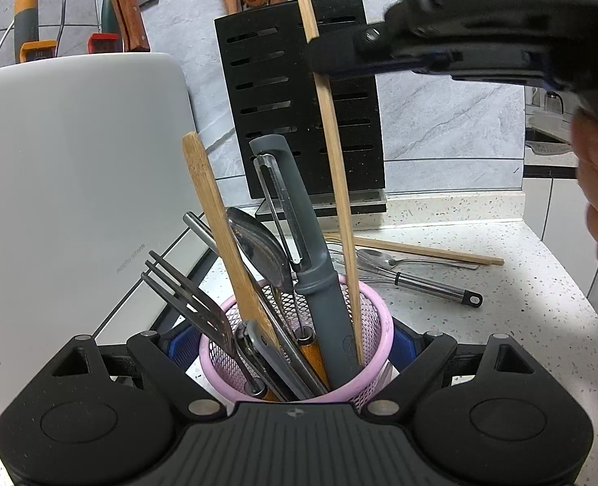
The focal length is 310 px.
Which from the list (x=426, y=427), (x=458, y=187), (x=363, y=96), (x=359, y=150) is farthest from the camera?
(x=458, y=187)

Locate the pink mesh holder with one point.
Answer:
[378, 333]

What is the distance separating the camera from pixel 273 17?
0.832 ft

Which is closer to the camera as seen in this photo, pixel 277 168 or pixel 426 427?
pixel 426 427

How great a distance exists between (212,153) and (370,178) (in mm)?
217

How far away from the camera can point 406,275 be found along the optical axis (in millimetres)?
281

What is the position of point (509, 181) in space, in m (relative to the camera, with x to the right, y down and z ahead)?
(0.297, -0.087, 0.346)

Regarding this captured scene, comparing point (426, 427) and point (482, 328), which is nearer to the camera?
point (426, 427)

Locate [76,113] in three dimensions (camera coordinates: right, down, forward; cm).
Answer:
(-17.0, -10.0, 16.9)

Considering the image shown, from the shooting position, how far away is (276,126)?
316 mm

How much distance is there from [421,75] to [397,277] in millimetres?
244

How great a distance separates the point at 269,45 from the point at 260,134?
102 mm

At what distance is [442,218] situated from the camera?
1.239 ft

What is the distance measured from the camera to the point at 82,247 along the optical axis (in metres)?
0.183

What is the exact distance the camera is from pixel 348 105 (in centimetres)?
29.4

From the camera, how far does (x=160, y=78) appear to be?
0.908ft

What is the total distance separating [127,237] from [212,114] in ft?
0.698

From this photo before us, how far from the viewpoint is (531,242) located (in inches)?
12.03
